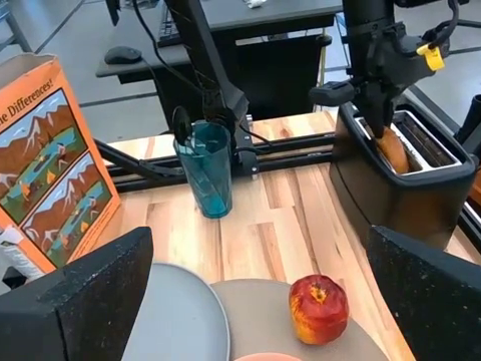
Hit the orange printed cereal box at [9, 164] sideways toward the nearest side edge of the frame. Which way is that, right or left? left
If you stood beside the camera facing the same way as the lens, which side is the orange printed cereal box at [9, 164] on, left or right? left
